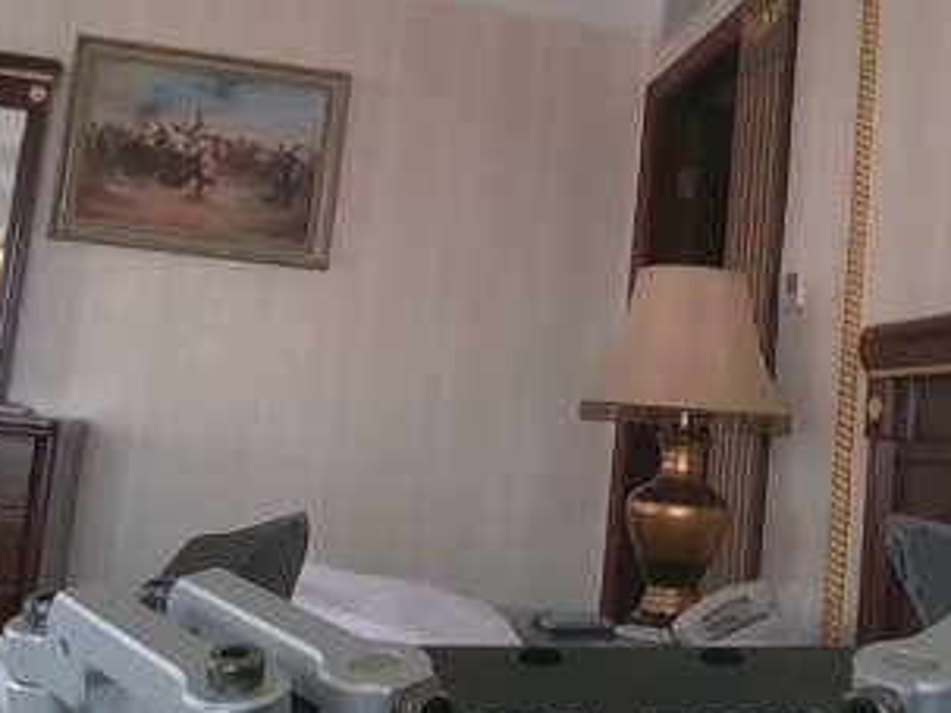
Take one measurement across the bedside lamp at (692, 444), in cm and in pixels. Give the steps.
Physical size ≈ 57.3 cm
Edges: (647, 267), (718, 543)
Size in pixels = √((718 - 647)² + (543 - 267)²) = 285 px
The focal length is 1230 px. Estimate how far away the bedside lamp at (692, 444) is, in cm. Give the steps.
Depth = focal length · physical size / size in pixels = 1230 · 57.3 / 285 = 247.3 cm
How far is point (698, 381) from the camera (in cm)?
240.5
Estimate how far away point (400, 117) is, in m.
3.759
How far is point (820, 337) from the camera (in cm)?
243.4
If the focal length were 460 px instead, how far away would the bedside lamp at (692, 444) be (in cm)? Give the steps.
Depth = focal length · physical size / size in pixels = 460 · 57.3 / 285 = 92.5 cm
